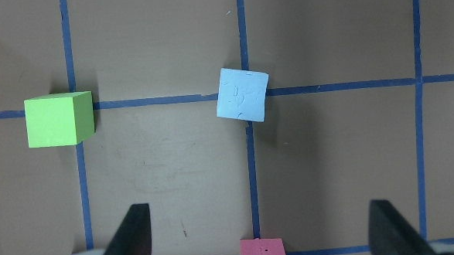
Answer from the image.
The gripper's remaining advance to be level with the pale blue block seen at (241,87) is 29.9 centimetres.
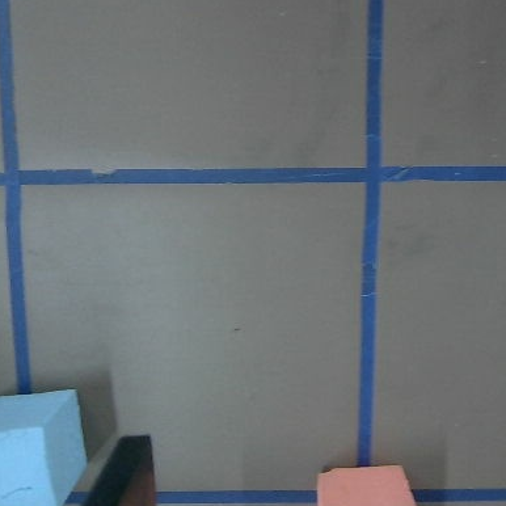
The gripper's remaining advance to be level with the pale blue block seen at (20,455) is 21.4 centimetres.
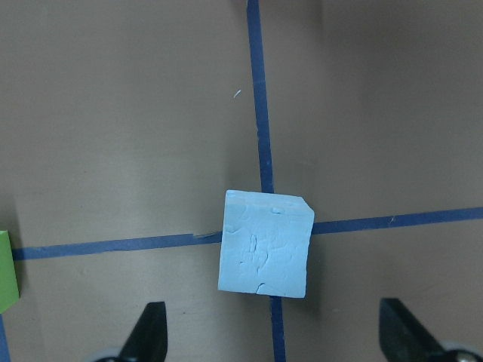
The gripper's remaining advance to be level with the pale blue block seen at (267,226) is 7.6 centimetres.
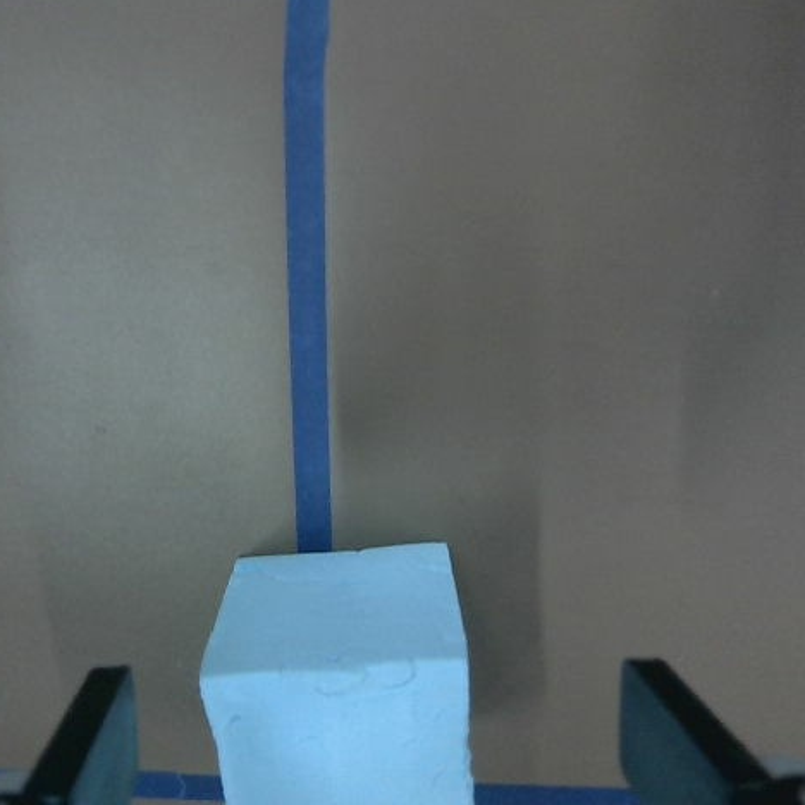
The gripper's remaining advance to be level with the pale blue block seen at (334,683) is 2.2 centimetres.
